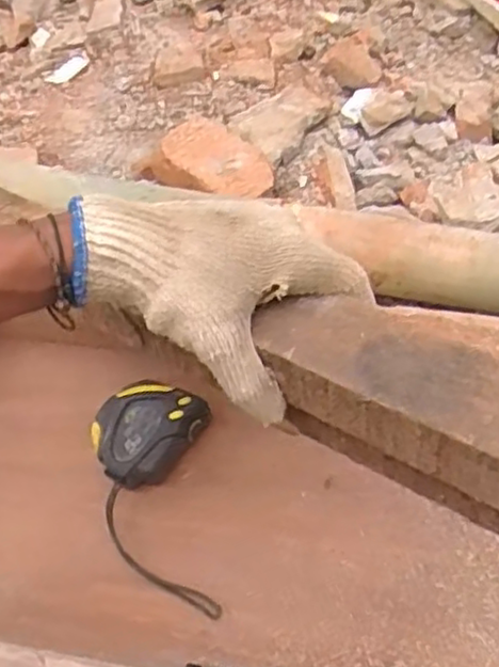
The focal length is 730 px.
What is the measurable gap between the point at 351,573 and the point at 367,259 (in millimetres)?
278

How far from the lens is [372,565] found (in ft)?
1.667

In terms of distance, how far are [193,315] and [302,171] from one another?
49.9 centimetres

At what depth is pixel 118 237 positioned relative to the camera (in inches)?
14.26

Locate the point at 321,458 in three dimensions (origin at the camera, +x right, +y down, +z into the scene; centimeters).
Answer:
(5.3, 9.2, 54.3)

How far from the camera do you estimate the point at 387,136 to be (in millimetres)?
858

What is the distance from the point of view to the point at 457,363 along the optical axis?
0.356 m

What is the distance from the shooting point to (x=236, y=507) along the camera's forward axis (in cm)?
54.1

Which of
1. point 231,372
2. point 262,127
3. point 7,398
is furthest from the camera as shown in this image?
point 262,127

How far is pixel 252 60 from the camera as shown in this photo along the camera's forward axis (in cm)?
93.7

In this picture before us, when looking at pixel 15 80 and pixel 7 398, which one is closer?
pixel 7 398

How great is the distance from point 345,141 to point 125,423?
18.77 inches

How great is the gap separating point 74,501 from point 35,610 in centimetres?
8.0

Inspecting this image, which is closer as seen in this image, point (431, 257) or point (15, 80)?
point (431, 257)

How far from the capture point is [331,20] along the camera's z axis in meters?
0.982

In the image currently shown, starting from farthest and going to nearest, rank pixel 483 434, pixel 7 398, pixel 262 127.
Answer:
pixel 262 127, pixel 7 398, pixel 483 434

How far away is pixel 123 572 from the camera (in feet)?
1.729

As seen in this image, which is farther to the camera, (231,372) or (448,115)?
(448,115)

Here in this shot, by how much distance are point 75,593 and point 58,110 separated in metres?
0.626

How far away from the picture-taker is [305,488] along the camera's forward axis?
53.8 cm

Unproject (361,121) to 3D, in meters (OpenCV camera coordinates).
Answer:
(0.134, -0.252, 0.868)

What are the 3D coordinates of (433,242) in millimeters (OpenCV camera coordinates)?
(163, -80, 647)

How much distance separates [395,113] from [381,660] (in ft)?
2.037
